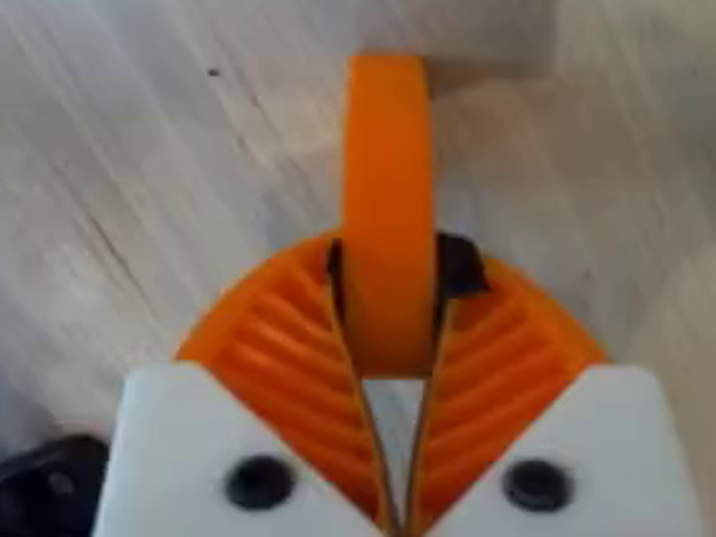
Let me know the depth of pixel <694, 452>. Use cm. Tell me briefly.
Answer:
30.7 cm, roughly.
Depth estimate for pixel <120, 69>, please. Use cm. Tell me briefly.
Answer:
About 25.6 cm from the camera.
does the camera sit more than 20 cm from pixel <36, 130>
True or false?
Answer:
True.
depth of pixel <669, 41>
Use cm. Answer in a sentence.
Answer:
It's 24.6 cm away.
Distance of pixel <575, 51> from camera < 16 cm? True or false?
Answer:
False.
